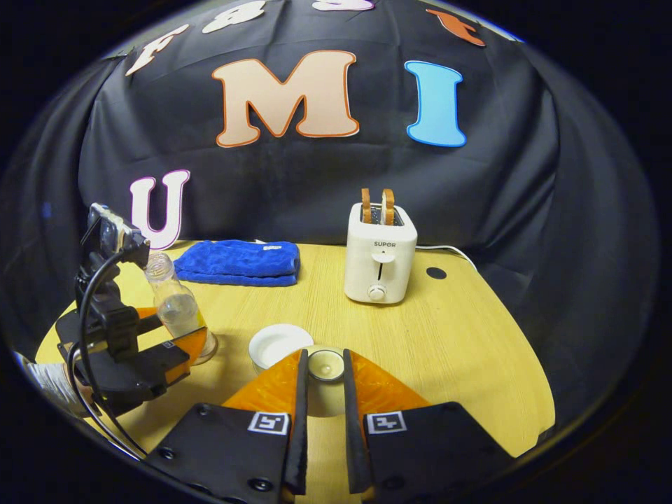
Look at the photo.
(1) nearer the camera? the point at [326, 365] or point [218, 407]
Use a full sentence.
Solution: For the point at [326, 365] versus point [218, 407], closer to the camera is point [218, 407].
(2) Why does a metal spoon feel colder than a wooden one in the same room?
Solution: Metal conducts heat away from your hand faster than wood does.
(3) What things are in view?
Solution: A toaster with bread, a blue towel, a clear bottle, a white dish, cut-out letters on a dark cloth and gripper parts are on or around a table.
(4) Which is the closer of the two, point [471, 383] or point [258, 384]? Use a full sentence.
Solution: In this photo, of point [471, 383] and point [258, 384], the one closer to the camera is point [258, 384].
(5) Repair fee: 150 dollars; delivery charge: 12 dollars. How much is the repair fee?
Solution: 150 dollars
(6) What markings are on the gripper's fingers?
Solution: They have square black-and-white coded markers on them.
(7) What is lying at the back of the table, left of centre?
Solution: It is a folded blue towel.
